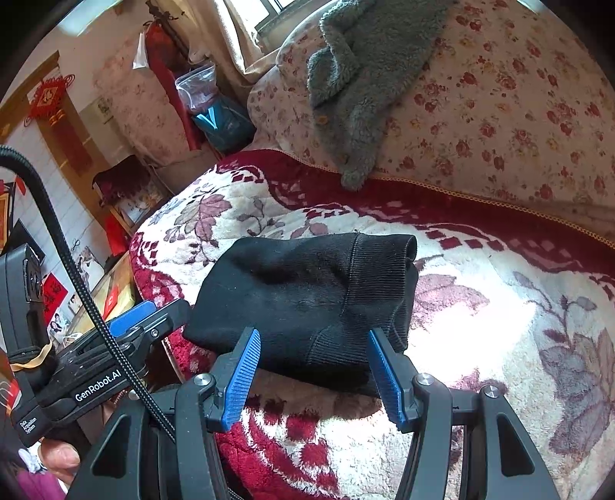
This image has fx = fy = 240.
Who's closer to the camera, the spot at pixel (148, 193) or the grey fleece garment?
The grey fleece garment.
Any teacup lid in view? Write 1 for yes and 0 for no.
0
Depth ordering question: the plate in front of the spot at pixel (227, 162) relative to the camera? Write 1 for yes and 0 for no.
I can't find the plate in this picture.
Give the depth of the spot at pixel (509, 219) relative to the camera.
Roughly 10 inches.
